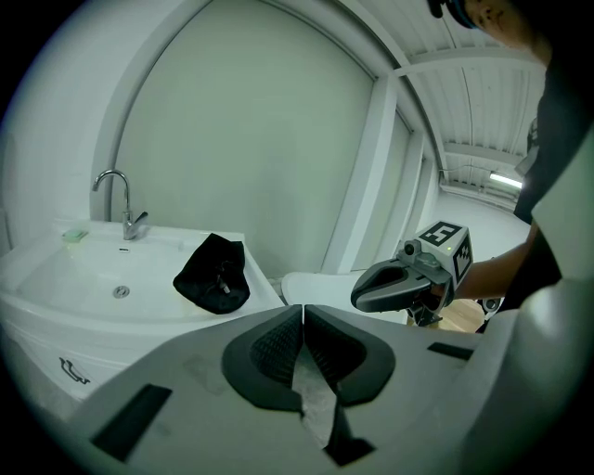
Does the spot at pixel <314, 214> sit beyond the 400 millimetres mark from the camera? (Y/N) Y.
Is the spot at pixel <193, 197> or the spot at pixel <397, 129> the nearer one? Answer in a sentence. The closer one is the spot at pixel <193, 197>.
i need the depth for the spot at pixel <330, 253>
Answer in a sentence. I'd say 1242 millimetres.
